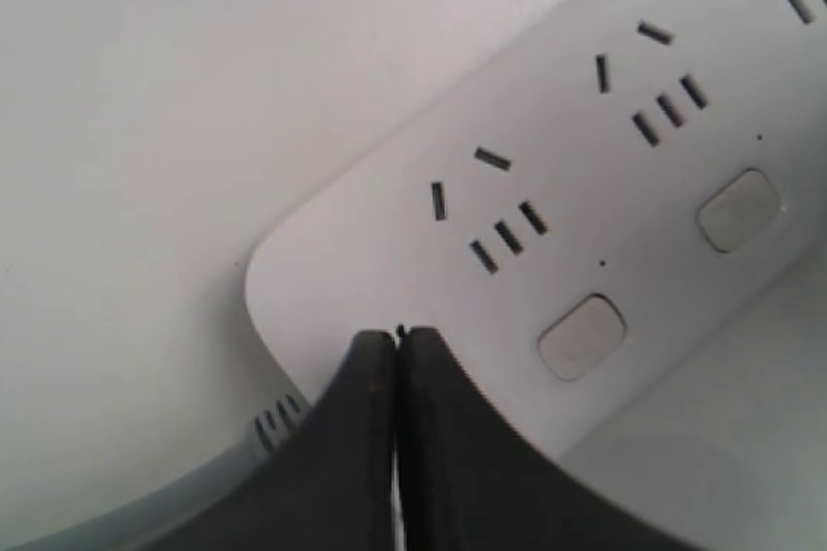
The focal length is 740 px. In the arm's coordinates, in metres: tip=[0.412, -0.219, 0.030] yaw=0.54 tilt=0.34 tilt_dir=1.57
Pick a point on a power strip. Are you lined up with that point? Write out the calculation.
Power strip: at (615, 184)
Spot straight below the gripper: (356, 340)
Offset right in the image ≈ 0.050 m
Offset up in the image ≈ 0.037 m
Image right, in the arm's axes = (cos(yaw), sin(yaw)) = (cos(0.54), sin(0.54)) = (0.858, 0.514)
Image up, in the arm's axes = (-sin(yaw), cos(yaw)) = (-0.514, 0.858)
Move = offset right * image right + offset up * image up = 0.050 * (0.858, 0.514) + 0.037 * (-0.514, 0.858) = (0.024, 0.057) m
Target = tip + move = (0.412, -0.219) + (0.024, 0.057) = (0.436, -0.162) m
Distance to move = sqrt(0.024^2 + 0.057^2) = 0.062 m
Lined up (within 0.02 m)? 0.062 >= 0.02, so no
